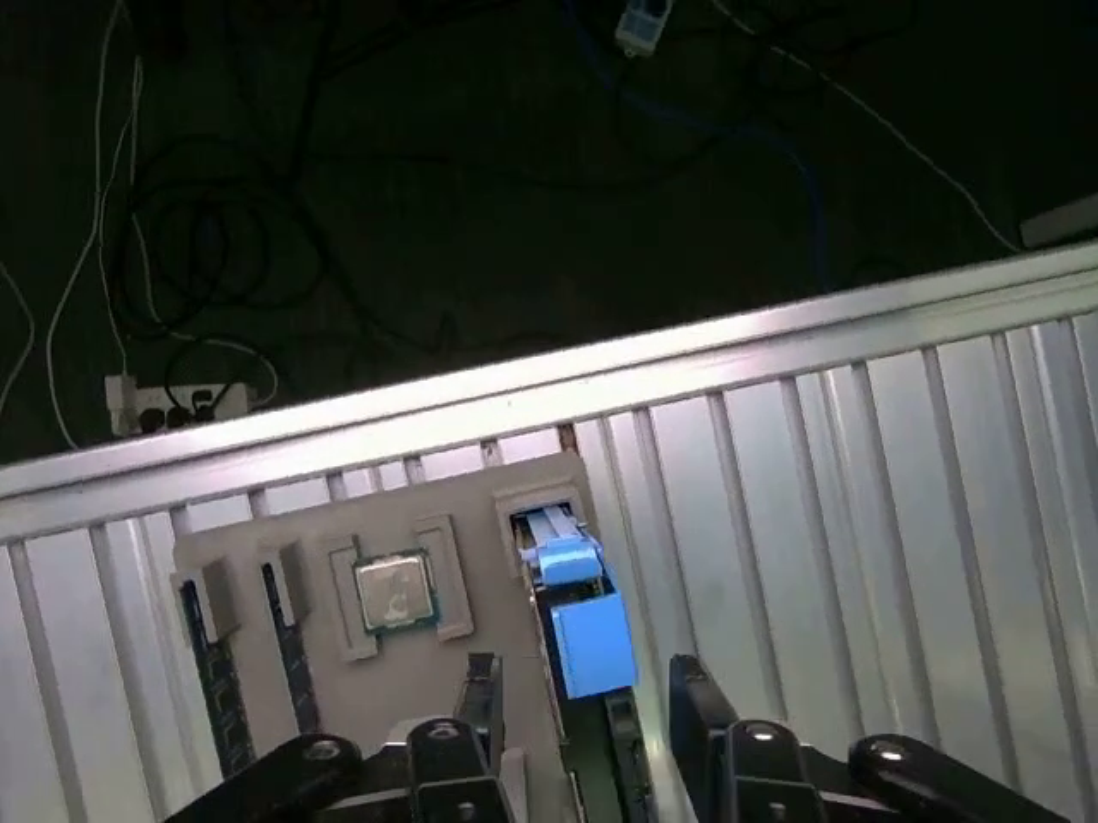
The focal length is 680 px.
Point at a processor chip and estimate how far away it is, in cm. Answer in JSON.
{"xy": [395, 582], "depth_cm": 32.4}
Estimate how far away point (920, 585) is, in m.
0.361
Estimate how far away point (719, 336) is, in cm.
35.2
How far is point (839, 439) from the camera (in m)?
0.358
